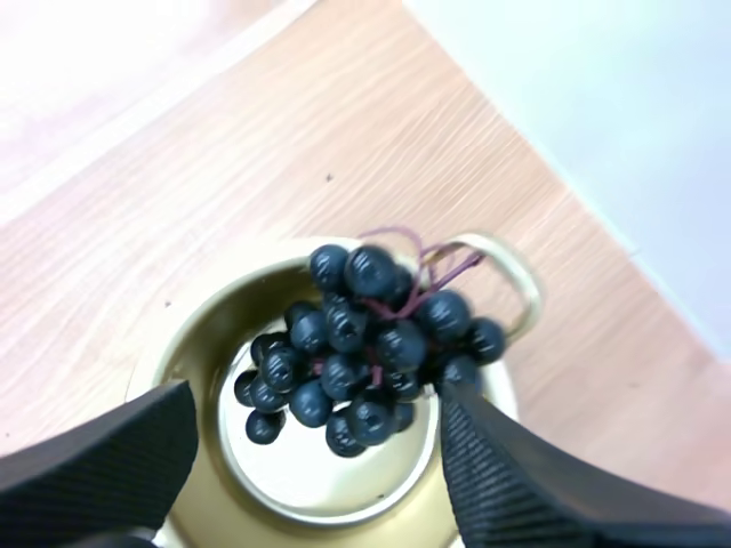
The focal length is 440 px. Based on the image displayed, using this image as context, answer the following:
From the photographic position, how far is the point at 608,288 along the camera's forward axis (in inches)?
10.83

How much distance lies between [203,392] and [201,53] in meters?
0.213

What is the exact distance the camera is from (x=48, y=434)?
24.6cm

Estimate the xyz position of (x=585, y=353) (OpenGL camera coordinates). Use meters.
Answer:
(0.132, -0.046, -0.269)

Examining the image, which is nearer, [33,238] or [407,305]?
[407,305]

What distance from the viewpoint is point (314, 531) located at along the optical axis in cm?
24.4

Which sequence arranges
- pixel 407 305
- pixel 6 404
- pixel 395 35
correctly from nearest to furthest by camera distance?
pixel 407 305, pixel 6 404, pixel 395 35

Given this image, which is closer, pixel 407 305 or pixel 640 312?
pixel 407 305

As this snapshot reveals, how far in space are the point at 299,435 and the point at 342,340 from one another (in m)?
0.110

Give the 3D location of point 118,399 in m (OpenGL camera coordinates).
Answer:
(-0.143, -0.069, -0.250)

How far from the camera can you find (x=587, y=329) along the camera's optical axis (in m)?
0.271

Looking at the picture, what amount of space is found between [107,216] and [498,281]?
0.241 metres

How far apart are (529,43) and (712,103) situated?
4.48 inches

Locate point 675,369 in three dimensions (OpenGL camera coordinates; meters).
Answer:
(0.189, -0.056, -0.269)

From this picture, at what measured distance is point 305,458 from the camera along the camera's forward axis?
250mm

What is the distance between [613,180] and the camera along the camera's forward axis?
0.277 metres

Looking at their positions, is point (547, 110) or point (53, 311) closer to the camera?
point (53, 311)

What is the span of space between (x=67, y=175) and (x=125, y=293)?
8.3cm

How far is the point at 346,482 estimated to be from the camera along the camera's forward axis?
24.8 centimetres

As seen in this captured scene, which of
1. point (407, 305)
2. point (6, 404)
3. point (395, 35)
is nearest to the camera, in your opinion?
point (407, 305)

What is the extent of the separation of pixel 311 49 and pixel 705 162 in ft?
0.843

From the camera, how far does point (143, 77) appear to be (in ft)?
0.916

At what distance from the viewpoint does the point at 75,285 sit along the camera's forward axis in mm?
258
